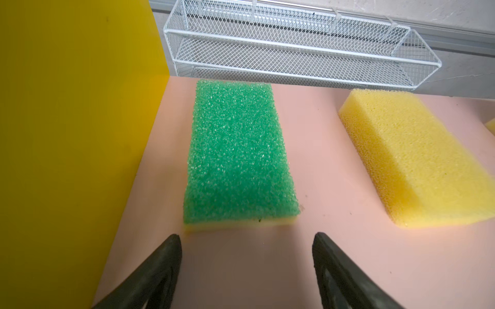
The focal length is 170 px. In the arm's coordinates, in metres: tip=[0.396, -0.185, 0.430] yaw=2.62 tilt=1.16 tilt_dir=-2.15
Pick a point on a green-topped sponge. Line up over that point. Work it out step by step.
Green-topped sponge: pixel (239, 155)
Spot straight below the gripper: (245, 249)
Gap right in the picture ≈ -0.007 m
Gap up in the picture ≈ 0.048 m
Picture right, in the arm's axes = (cos(yaw), sin(yaw)) = (cos(2.62), sin(2.62)) = (-0.867, 0.498)
Picture up, in the arm's axes = (-sin(yaw), cos(yaw)) = (-0.498, -0.867)
Move = gap right · picture right + gap up · picture up = -0.007 · (-0.867, 0.498) + 0.048 · (-0.498, -0.867) = (-0.018, -0.045) m
Goal = tip + move = (0.396, -0.185) + (-0.018, -0.045) = (0.378, -0.230) m
Length of the move = √((-0.018)² + (-0.045)²) = 0.048 m
Lined up before moving (within 0.02 m)? 0.048 ≥ 0.02, so no
